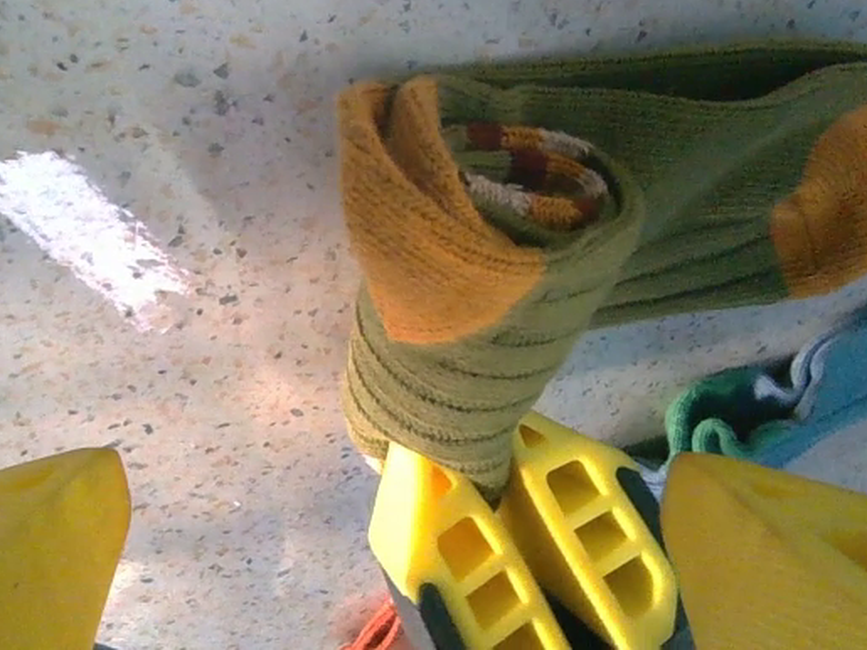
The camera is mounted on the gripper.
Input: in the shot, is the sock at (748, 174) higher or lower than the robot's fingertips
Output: In the shot, the sock at (748, 174) appears higher than the robot's fingertips.
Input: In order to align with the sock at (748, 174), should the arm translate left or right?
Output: My answer: right.
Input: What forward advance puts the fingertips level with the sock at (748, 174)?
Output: I'd say 82 millimeters.
